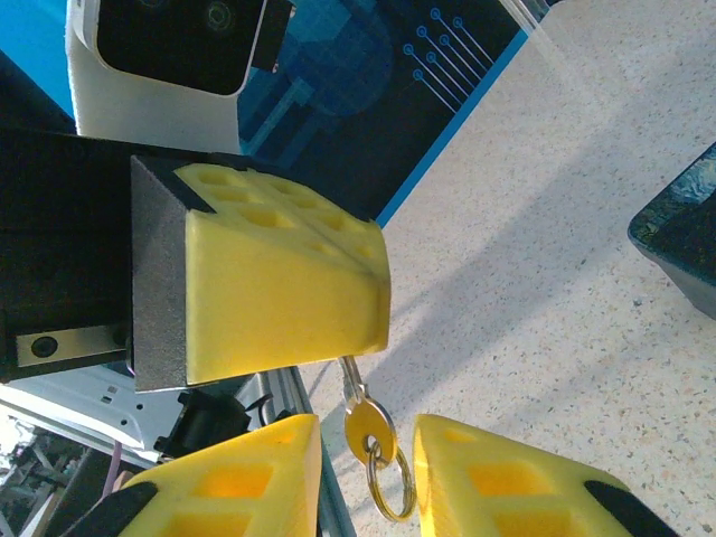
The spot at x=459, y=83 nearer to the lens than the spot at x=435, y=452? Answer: No.
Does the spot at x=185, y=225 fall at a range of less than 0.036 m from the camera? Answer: No.
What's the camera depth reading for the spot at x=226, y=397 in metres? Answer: 0.469
